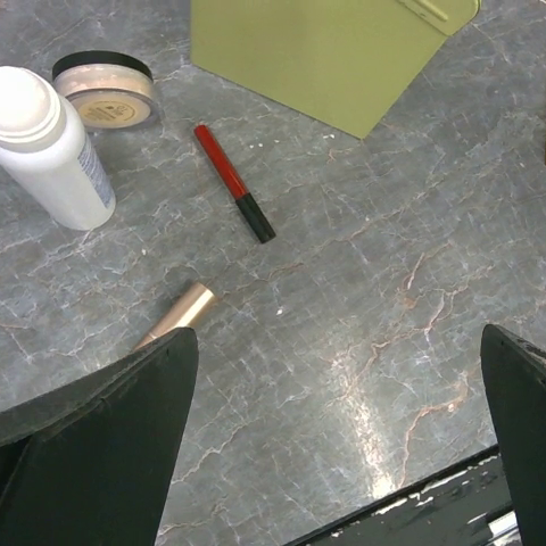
1. If the gripper must move away from the white bottle cap near (15, 102), should it shift right or left in this view?
right
2. If grasping right here misses the white bottle cap near (15, 102), should the retry be further to the left or right in the camera view?
left
